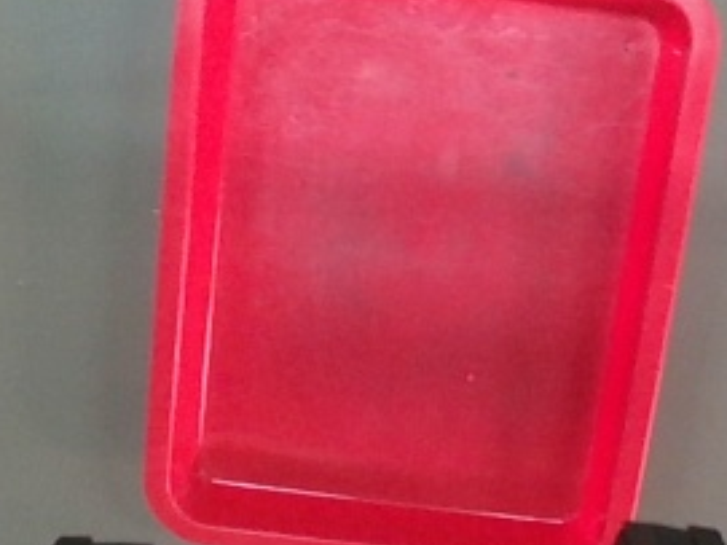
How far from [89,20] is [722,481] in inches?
16.79

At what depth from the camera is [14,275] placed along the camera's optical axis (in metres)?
0.58

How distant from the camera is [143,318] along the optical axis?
58.1 centimetres

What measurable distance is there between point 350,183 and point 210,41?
0.10 metres

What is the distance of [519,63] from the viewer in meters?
0.53

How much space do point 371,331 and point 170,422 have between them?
117mm

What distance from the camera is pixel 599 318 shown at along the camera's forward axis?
558 millimetres

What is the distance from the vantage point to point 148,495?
1.890 feet

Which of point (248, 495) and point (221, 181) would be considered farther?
point (248, 495)

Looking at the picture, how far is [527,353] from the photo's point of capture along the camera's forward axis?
1.859 feet

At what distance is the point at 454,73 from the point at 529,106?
0.140 ft

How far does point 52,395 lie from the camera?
59.7 centimetres

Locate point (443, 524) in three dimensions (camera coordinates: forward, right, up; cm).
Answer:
(58.6, 4.6, -14.1)

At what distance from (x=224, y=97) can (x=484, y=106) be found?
0.14 m

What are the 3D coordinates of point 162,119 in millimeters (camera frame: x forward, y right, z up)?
(552, -104, 81)

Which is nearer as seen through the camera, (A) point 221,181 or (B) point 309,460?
(A) point 221,181

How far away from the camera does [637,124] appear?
53.1 centimetres

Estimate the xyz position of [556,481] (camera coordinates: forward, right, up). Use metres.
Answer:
(0.583, 0.109, -0.117)

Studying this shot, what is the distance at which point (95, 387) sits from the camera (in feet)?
1.95

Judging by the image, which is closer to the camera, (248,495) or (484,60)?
(484,60)

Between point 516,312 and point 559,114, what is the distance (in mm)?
110
